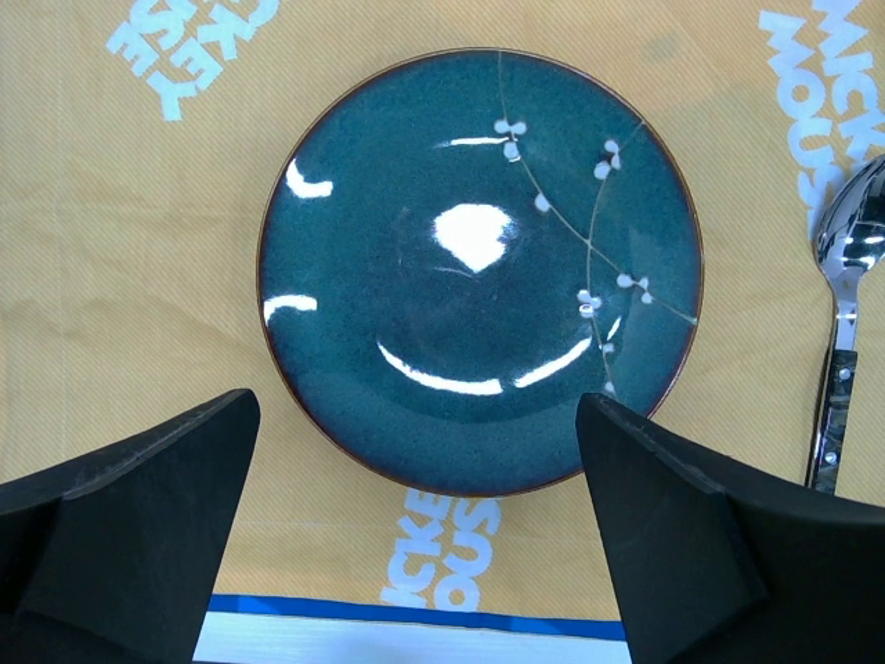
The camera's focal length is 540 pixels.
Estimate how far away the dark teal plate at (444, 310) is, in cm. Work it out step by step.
Actual size ≈ 21.1 cm
Edge pixels: (304, 409), (652, 130)
Size in pixels = sqrt((652 - 304)^2 + (409 - 130)^2) = 446 px
Distance from the camera = focal length * actual size / size in pixels = 540 * 21.1 / 446 = 25.5 cm
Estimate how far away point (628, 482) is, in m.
0.110
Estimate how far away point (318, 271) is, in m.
0.268
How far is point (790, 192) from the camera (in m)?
0.279
